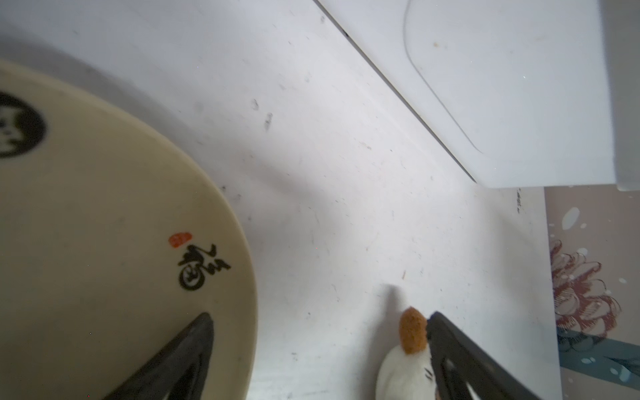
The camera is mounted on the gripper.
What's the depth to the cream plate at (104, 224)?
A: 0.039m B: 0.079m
B
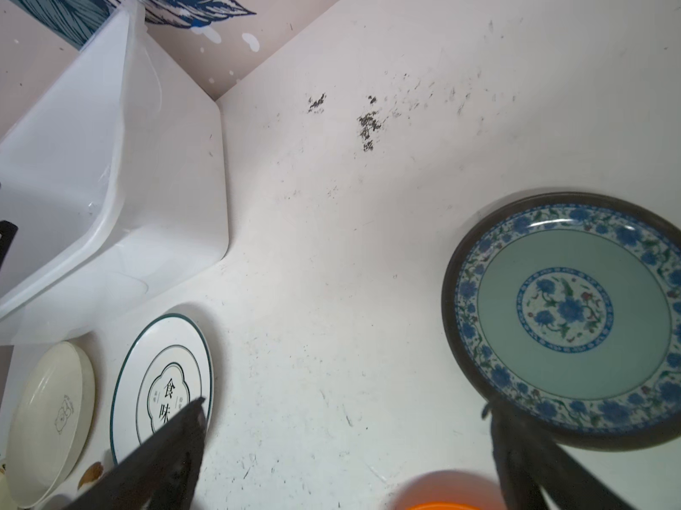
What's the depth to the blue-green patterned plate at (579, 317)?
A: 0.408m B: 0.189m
B
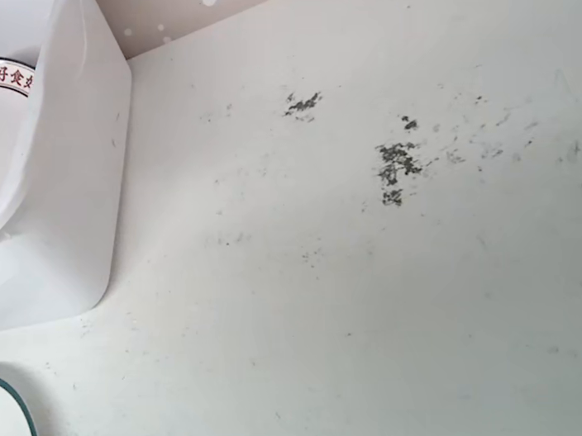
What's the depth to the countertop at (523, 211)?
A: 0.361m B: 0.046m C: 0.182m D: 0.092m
A
